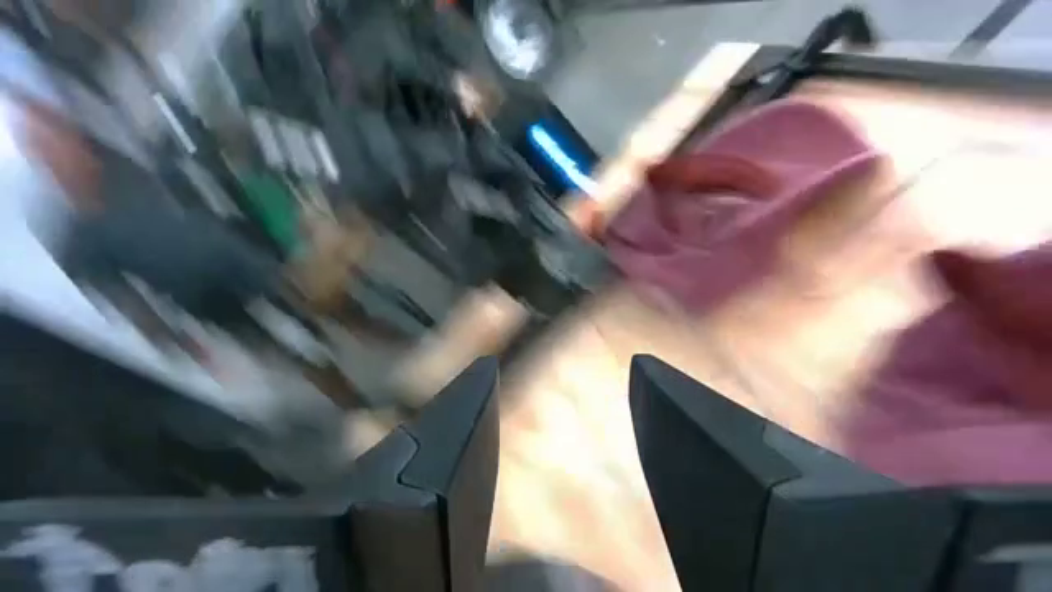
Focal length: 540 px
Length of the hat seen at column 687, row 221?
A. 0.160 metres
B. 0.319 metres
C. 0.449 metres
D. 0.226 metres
D
